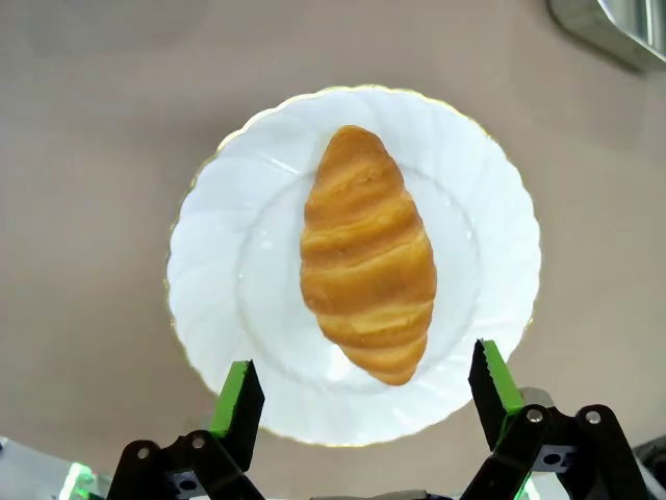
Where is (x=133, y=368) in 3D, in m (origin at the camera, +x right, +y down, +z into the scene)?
(-0.137, 0.077, 0.226)

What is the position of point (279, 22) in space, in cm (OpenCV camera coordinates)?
(-2.9, -12.5, 17.5)

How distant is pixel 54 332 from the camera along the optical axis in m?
0.213

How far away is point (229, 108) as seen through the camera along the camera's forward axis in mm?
187

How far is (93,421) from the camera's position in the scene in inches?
9.35

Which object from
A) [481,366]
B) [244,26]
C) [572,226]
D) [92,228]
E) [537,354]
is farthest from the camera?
[537,354]

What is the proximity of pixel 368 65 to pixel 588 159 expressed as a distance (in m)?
0.164

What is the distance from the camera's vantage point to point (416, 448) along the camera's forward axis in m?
0.271

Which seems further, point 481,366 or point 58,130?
point 58,130

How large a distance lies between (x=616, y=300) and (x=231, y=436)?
0.307 metres

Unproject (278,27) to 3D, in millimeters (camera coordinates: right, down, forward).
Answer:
(-29, -122, 176)

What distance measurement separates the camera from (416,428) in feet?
0.800

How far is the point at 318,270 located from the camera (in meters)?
0.178

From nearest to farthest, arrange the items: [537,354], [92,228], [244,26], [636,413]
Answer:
[244,26] → [92,228] → [537,354] → [636,413]

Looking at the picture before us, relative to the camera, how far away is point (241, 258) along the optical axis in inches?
7.90

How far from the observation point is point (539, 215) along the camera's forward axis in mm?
221

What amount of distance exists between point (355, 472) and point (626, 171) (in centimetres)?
32.0

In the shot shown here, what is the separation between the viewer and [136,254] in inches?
8.03

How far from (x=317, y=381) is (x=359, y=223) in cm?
11.2

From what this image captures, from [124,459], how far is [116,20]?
218 millimetres

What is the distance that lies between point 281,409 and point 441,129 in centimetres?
19.4

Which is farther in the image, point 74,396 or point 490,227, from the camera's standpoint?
point 74,396

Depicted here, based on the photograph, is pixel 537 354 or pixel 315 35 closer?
pixel 315 35
